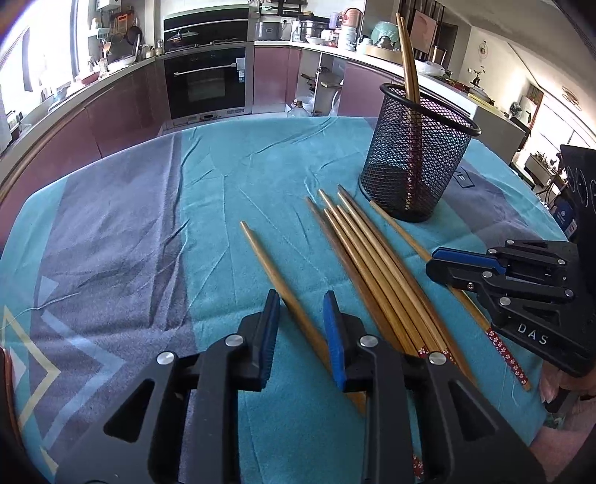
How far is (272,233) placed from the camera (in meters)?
0.16

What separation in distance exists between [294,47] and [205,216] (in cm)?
215.2

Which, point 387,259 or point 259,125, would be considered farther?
point 259,125

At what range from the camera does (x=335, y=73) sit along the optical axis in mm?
1236

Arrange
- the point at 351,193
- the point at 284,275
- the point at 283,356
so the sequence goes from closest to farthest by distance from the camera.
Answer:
the point at 283,356 < the point at 284,275 < the point at 351,193

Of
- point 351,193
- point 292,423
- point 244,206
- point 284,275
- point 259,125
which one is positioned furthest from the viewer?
point 259,125

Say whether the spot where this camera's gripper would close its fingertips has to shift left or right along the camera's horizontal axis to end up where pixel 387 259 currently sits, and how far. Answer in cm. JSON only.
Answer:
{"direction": "right", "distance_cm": 5.9}

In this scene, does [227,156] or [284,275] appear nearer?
[284,275]

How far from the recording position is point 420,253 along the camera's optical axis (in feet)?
0.52

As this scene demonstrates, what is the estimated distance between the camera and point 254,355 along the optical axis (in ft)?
0.24

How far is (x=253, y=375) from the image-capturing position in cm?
6.5

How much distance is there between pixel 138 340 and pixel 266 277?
0.09m

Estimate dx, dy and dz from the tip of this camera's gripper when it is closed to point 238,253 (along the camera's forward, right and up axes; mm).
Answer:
(14, -40, 26)

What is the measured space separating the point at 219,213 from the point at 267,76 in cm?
224.7

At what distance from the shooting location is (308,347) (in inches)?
4.39

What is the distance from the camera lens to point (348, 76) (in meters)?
1.02

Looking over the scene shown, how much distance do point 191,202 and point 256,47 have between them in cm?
218.8

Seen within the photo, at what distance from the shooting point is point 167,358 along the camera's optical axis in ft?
0.20

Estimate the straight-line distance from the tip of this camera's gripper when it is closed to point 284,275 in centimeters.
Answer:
1.8

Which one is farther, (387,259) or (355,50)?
(355,50)

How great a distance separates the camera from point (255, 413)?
85mm

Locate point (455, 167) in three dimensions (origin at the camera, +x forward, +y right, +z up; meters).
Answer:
(0.146, 0.124, 0.058)

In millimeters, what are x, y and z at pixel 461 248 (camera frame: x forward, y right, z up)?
(168, 143, -8)

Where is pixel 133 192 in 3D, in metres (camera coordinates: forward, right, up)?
(0.170, -0.156, 0.044)

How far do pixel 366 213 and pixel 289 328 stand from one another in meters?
0.11

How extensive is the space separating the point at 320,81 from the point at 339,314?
1.75 metres

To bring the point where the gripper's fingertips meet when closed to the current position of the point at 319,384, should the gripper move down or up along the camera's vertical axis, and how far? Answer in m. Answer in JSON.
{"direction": "down", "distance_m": 0.038}
